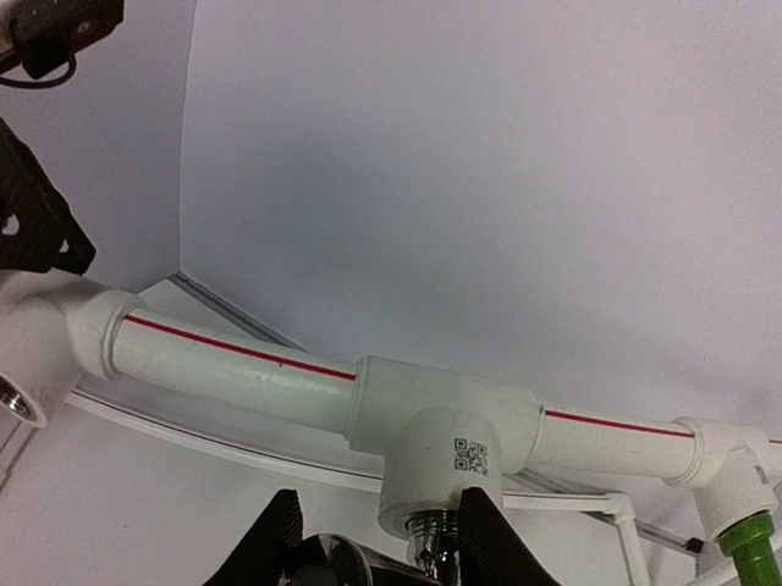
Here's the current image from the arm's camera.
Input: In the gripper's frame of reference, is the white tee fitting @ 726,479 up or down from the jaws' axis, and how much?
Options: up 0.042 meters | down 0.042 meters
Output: down 0.042 meters
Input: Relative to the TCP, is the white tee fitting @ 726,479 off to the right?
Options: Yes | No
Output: Yes
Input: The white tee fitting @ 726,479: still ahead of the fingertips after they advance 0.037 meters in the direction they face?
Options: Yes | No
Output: No
